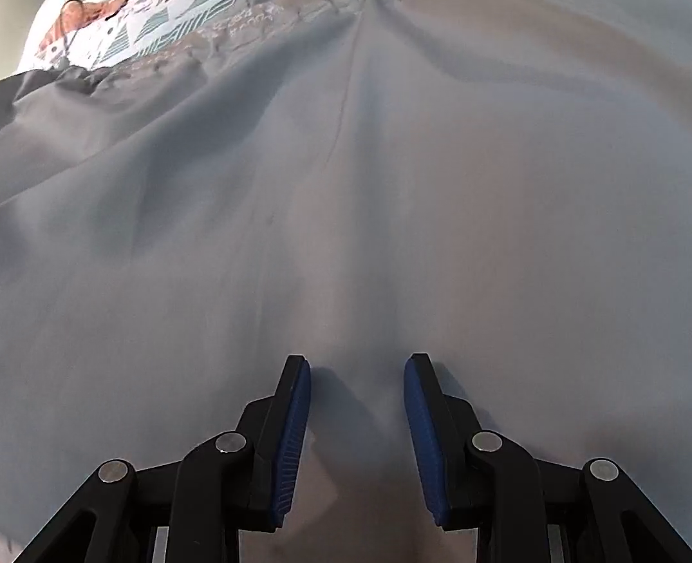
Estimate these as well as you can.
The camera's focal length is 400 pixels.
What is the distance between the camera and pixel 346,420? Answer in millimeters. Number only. 113
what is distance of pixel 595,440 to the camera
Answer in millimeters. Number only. 86
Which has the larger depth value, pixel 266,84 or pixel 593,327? pixel 266,84
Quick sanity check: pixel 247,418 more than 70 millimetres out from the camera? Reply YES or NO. YES
